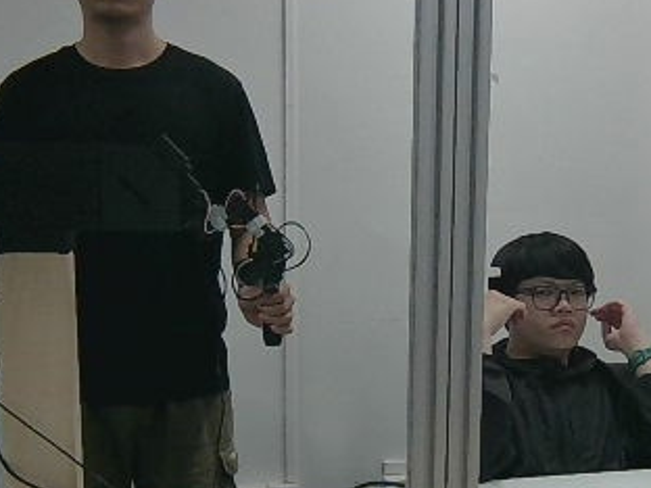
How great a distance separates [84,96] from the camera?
1805 mm

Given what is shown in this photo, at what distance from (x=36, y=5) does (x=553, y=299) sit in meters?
1.607

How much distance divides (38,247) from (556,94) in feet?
6.318

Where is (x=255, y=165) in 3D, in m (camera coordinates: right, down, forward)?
(-0.131, -0.147, 1.908)

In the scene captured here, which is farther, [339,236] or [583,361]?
[339,236]

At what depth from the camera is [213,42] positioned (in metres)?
2.732

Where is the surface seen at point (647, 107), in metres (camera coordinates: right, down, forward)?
(0.996, -0.426, 2.970)

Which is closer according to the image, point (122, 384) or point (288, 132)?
point (122, 384)

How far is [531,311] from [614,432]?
0.920ft

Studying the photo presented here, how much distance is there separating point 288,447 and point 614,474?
4.373ft

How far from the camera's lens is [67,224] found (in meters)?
1.388

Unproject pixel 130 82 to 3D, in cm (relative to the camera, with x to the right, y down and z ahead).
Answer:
(-34.2, -28.4, 181.7)

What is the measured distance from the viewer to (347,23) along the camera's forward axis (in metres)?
2.790

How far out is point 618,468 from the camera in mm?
1724

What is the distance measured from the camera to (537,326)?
5.861 feet

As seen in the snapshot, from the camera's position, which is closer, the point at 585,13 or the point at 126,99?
the point at 126,99

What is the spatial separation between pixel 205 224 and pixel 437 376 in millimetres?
692

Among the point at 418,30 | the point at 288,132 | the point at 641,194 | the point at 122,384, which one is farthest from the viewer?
the point at 641,194

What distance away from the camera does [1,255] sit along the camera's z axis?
137.9 cm

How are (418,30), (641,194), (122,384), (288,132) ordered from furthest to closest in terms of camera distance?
(641,194) → (288,132) → (122,384) → (418,30)

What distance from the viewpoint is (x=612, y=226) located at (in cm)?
297.0

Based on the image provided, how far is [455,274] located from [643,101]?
7.729 feet

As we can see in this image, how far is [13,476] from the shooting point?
1.395 metres
